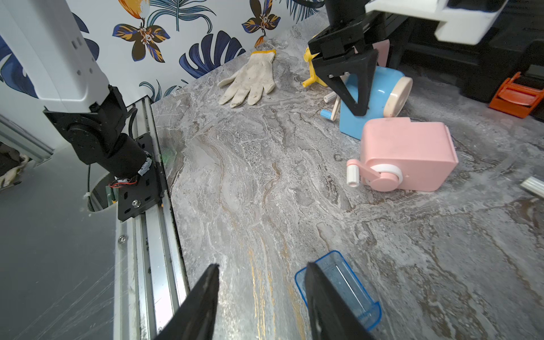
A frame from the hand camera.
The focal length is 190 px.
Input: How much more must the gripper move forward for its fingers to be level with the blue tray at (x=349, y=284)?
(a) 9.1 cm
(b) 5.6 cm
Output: b
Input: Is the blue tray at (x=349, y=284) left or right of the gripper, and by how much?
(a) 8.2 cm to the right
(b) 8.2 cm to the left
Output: a
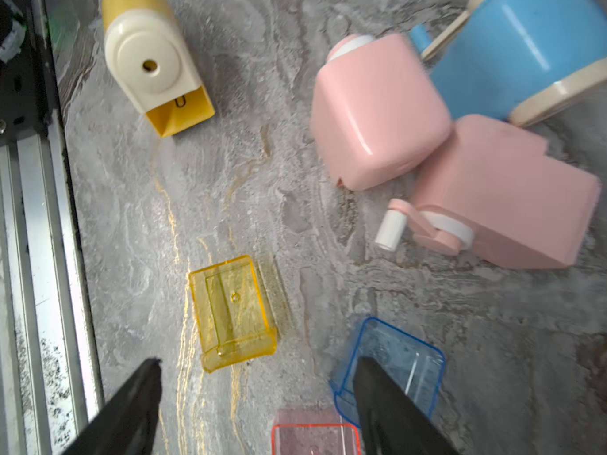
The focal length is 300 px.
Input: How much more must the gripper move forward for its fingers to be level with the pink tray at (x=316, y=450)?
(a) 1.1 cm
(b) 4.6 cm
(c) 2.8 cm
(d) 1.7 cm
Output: b
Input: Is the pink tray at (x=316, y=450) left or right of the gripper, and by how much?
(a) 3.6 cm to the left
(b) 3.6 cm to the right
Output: b
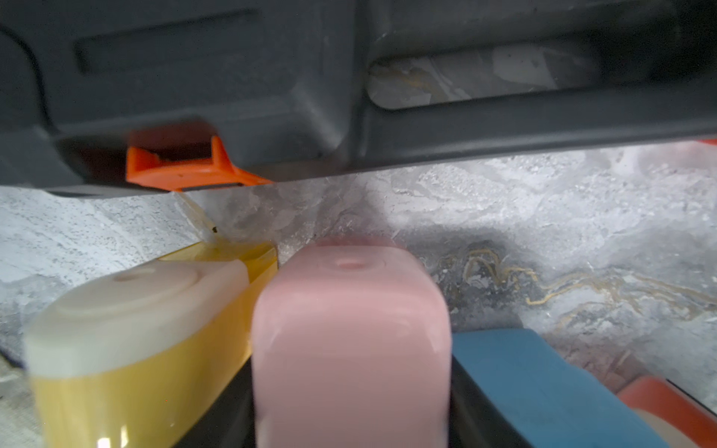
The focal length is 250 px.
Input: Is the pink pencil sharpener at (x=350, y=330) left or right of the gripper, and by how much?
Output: 0.1 cm to the left
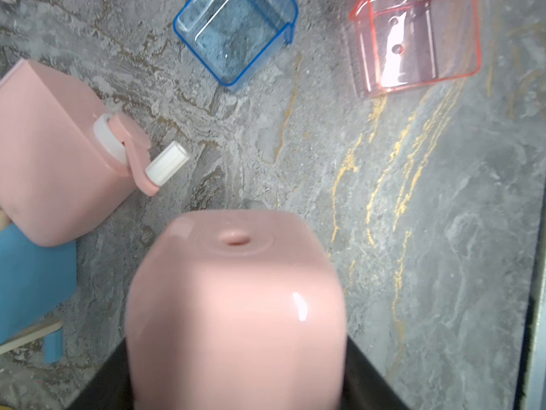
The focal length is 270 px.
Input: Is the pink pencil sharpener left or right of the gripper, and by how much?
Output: 0.1 cm to the left
